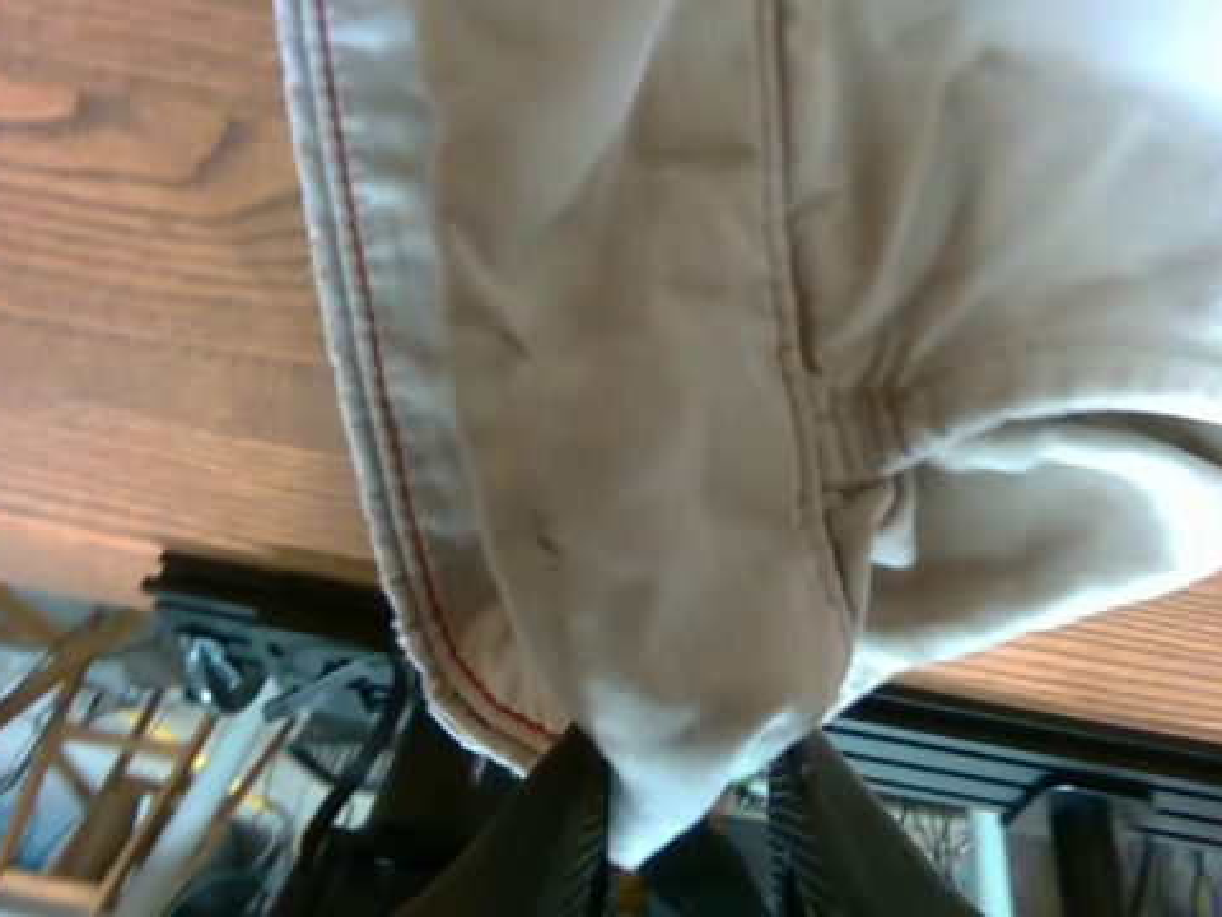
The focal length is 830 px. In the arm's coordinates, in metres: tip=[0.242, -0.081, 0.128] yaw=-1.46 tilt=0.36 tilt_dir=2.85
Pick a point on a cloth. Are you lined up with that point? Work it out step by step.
Cloth: pixel (899, 322)
Going straight down, the gripper lands at: (789, 192)
Error right in the picture ≈ 0.028 m
Error up in the picture ≈ -0.019 m
Picture right, in the arm's axes = (cos(yaw), sin(yaw)) = (cos(-1.46), sin(-1.46)) = (0.111, -0.994)
Picture up, in the arm's axes = (-sin(yaw), cos(yaw)) = (0.994, 0.111)
Move = error right · picture right + error up · picture up = 0.028 · (0.111, -0.994) + (-0.019) · (0.994, 0.111) = (-0.016, -0.030) m
Target = tip + move = (0.242, -0.081) + (-0.016, -0.030) = (0.226, -0.111) m
Length of the move = √((-0.016)² + (-0.030)²) = 0.034 m
Lined up (within 0.02 m)? 0.034 ≥ 0.02, so no
